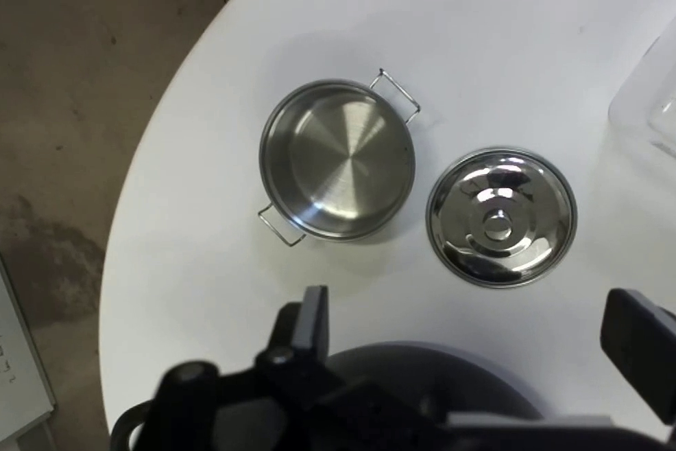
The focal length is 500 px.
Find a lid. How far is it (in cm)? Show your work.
Position in the image: (501, 206)
Edges: (426, 217), (576, 217)
Size in the image = 576 - 426 = 150 px
True size ~ 9.5 cm
Depth = focal length * true size / size in the image = 500 * 9.5 / 150 = 31.7 cm
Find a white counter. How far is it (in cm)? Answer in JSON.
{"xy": [205, 275], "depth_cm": 40.8}
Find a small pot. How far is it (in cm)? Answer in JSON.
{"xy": [339, 160], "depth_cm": 34.6}
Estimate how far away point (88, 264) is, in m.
1.398
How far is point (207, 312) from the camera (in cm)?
42.0
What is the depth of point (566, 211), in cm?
31.6
